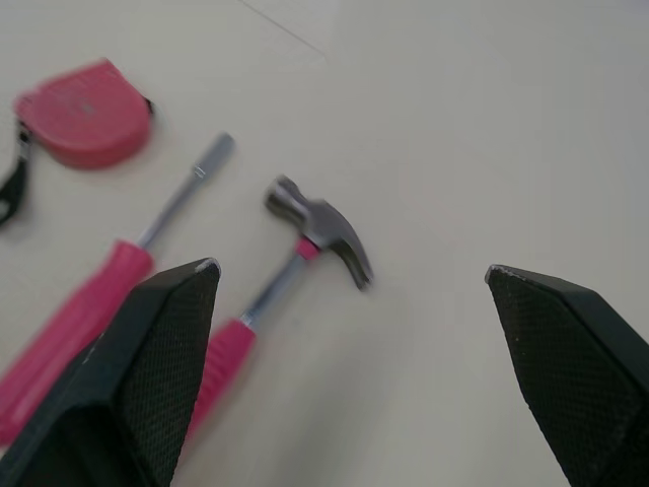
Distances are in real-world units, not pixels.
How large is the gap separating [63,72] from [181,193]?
109 millimetres

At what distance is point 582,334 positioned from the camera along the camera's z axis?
2.59 inches

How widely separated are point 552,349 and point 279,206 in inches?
6.59

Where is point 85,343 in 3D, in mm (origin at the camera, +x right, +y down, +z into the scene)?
(-99, 40, 163)

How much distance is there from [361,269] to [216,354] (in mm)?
87

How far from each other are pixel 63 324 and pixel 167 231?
65 millimetres

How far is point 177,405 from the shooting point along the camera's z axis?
73 millimetres

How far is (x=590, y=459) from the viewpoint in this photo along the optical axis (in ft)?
0.213

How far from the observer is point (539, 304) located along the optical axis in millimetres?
78

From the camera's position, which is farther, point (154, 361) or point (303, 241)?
point (303, 241)

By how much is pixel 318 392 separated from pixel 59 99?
0.205 meters

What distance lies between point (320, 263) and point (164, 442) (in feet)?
0.511

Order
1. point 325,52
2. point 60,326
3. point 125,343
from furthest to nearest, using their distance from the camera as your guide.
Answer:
point 325,52
point 60,326
point 125,343

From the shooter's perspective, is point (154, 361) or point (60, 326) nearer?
point (154, 361)

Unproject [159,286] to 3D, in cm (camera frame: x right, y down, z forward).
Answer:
(-3.1, 0.7, 7.4)

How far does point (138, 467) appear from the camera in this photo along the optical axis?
0.059m

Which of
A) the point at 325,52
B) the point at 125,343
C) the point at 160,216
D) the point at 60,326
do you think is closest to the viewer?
the point at 125,343

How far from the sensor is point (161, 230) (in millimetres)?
205

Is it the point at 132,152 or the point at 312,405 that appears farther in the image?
the point at 132,152

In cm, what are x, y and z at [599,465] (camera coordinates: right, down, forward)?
(4.4, 3.5, 6.3)

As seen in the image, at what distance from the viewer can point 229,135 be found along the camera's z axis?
242 millimetres

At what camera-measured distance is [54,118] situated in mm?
207

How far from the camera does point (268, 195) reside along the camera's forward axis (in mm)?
221
